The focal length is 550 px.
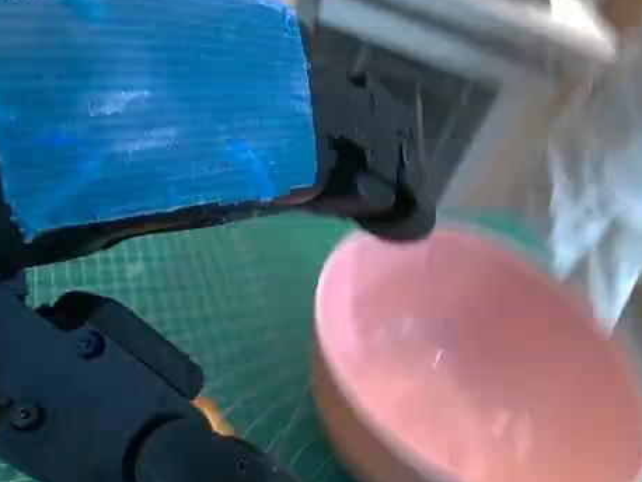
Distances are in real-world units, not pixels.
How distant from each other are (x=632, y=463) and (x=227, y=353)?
239mm

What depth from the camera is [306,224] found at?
0.479 m

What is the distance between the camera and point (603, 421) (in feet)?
1.039

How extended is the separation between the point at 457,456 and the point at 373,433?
0.118 m

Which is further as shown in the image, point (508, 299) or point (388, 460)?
point (508, 299)

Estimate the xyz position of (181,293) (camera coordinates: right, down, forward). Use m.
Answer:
(-0.097, 0.037, 0.380)

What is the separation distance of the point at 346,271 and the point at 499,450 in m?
0.147

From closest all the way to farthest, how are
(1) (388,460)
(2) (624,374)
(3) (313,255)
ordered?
(1) (388,460) → (2) (624,374) → (3) (313,255)

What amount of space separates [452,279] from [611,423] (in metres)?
0.133

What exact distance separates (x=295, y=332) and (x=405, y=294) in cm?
8.1

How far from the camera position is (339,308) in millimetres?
319

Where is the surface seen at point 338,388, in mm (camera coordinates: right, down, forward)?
(8, 68, 249)

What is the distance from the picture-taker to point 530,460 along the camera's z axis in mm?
317

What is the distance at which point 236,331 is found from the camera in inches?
14.52

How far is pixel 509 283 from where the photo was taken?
1.260 feet

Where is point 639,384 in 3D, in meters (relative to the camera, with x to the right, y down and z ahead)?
(0.190, 0.085, 0.319)

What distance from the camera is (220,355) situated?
1.148 ft

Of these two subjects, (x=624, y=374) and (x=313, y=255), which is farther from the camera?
(x=313, y=255)

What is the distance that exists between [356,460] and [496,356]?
6.40 inches

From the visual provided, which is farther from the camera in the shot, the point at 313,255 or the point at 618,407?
the point at 313,255

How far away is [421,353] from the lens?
377 mm

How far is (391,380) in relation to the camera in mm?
353

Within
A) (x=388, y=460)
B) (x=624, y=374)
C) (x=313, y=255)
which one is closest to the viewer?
(x=388, y=460)
